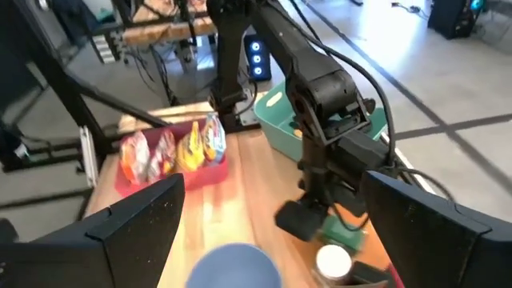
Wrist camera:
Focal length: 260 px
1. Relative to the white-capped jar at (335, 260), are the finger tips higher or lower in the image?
Higher.
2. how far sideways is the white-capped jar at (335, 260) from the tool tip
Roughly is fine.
10 centimetres to the right.
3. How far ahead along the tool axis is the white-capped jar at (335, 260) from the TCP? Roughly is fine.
~19 centimetres.
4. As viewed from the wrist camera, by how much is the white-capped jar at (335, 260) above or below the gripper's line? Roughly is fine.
23 centimetres down.
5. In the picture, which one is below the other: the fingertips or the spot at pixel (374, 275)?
The spot at pixel (374, 275).
